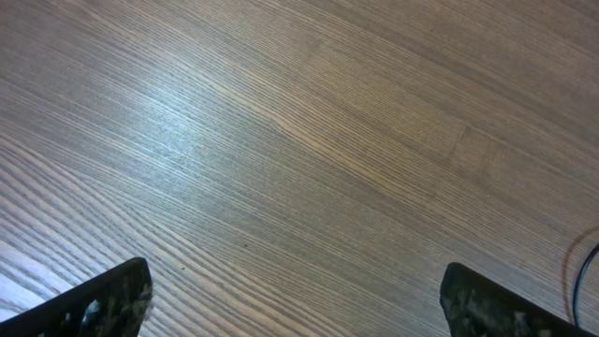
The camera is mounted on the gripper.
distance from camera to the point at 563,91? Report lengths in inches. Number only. 12.4
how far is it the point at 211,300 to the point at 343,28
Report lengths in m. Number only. 0.282
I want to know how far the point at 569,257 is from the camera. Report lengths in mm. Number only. 284
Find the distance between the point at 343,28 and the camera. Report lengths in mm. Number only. 304
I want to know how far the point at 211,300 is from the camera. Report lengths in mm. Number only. 249
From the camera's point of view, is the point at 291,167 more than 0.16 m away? yes
